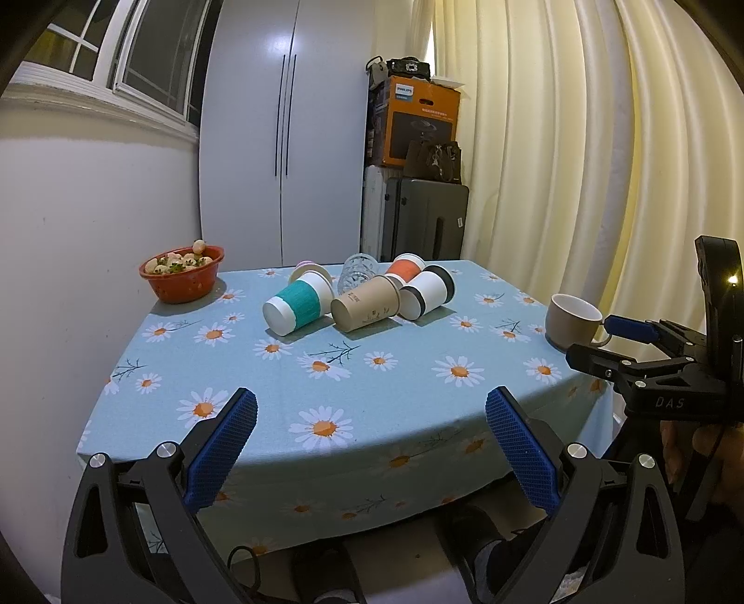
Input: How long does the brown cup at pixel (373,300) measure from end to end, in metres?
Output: It measures roughly 0.103m.
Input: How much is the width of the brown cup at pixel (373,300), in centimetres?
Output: I'd put it at 5.6cm.
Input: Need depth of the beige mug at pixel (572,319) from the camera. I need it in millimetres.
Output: Depth: 365mm.
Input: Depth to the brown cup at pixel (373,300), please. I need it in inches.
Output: The brown cup at pixel (373,300) sits about 16.0in away.
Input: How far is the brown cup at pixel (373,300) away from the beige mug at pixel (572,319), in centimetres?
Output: Close to 31.0cm.
